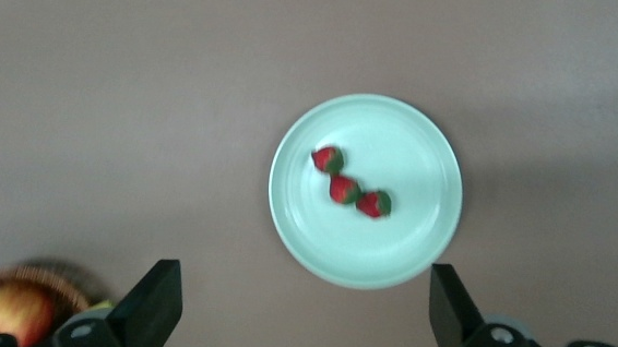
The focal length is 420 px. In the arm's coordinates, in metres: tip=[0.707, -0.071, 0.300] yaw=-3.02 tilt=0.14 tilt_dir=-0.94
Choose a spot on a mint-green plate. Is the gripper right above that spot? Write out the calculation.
Mint-green plate: at (399, 154)
Where the gripper would land: (342, 196)
Error right in the picture ≈ 0.059 m
Error up in the picture ≈ 0.041 m
Picture right, in the arm's axes = (cos(yaw), sin(yaw)) = (cos(-3.02), sin(-3.02)) = (-0.993, -0.121)
Picture up, in the arm's axes = (-sin(yaw), cos(yaw)) = (0.121, -0.993)
Move = error right × picture right + error up × picture up = 0.059 × (-0.993, -0.121) + 0.041 × (0.121, -0.993) = (-0.054, -0.048) m
Target = tip + move = (0.707, -0.071) + (-0.054, -0.048) = (0.653, -0.119) m
Length of the move = √((-0.054)² + (-0.048)²) = 0.072 m
Lined up (within 0.02 m)? 0.072 ≥ 0.02, so no
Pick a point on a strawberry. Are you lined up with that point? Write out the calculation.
Strawberry: at (375, 203)
Where the gripper would land: (342, 196)
Error right in the picture ≈ 0.032 m
Error up in the picture ≈ -0.008 m
Picture right, in the arm's axes = (cos(yaw), sin(yaw)) = (cos(-3.02), sin(-3.02)) = (-0.993, -0.121)
Picture up, in the arm's axes = (-sin(yaw), cos(yaw)) = (0.121, -0.993)
Move = error right × picture right + error up × picture up = 0.032 × (-0.993, -0.121) + (-0.008) × (0.121, -0.993) = (-0.033, 0.004) m
Target = tip + move = (0.707, -0.071) + (-0.033, 0.004) = (0.674, -0.067) m
Length of the move = √((-0.033)² + 0.004²) = 0.033 m
Lined up (within 0.02 m)? 0.033 ≥ 0.02, so no
